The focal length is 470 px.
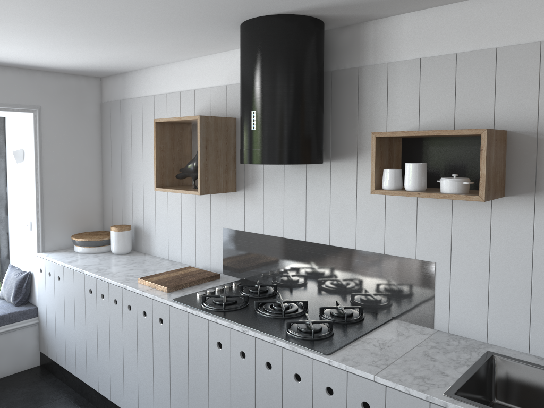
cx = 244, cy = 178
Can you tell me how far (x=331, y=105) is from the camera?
93.9 inches

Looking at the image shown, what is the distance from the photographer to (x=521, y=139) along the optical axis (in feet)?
5.91

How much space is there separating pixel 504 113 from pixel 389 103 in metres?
0.49

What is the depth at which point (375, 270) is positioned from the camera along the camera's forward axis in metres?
2.25

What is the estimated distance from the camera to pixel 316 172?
2467mm

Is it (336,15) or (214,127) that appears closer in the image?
(336,15)

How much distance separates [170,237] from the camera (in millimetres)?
3369

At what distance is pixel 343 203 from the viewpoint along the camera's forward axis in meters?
2.36

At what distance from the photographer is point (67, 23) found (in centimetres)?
225

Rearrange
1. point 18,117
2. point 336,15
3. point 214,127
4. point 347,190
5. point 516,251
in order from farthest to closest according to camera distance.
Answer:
1. point 18,117
2. point 214,127
3. point 347,190
4. point 336,15
5. point 516,251

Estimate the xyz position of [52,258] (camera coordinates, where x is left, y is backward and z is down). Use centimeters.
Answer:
(141, -345, 59)

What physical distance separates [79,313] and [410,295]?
2.17 metres

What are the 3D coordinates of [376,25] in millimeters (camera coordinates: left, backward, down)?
(-618, -2204, -721)

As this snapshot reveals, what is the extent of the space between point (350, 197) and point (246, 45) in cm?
90

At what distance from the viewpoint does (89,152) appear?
3907 millimetres

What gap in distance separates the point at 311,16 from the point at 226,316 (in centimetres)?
145

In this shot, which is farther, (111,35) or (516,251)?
(111,35)

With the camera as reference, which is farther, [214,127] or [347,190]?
[214,127]

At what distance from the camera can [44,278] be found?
3536 mm

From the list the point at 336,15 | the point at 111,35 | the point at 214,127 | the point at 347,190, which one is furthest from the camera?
the point at 214,127

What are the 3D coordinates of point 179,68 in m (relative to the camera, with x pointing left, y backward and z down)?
(0.45, -3.23, -0.76)

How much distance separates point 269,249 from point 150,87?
5.14 feet

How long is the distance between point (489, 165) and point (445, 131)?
194 millimetres
